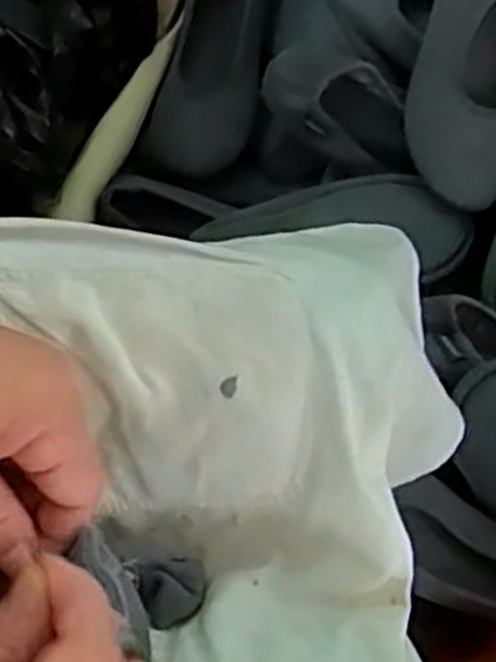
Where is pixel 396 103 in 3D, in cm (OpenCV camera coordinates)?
(12.8, -19.7, 74.4)

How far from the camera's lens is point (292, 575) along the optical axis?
1.396 feet

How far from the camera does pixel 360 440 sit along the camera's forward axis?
1.282 ft

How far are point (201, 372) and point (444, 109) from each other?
0.45 m

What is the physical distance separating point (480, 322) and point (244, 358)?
364mm

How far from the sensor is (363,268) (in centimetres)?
42.9

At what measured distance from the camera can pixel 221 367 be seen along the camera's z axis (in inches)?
15.07

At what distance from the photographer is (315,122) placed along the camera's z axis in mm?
721

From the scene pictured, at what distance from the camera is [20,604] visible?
0.29m

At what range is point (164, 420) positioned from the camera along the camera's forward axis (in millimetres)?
380

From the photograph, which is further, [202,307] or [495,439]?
[495,439]

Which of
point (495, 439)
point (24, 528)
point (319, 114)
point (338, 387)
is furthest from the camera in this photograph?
point (319, 114)

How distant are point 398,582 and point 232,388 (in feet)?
0.43

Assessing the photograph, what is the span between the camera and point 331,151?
2.513 feet

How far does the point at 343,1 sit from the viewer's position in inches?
31.67

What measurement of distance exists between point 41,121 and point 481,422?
402 millimetres

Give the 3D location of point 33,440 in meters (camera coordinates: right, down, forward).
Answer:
(-0.075, 0.038, 0.294)

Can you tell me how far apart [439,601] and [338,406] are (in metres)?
0.31

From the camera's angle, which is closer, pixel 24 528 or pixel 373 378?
pixel 24 528

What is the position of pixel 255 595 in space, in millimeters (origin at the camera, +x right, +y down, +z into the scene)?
(3, 127, 409)

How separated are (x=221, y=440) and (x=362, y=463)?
65 mm

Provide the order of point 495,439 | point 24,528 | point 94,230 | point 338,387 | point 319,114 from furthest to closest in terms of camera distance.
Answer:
point 319,114 → point 495,439 → point 94,230 → point 338,387 → point 24,528

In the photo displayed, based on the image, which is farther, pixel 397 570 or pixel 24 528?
pixel 397 570
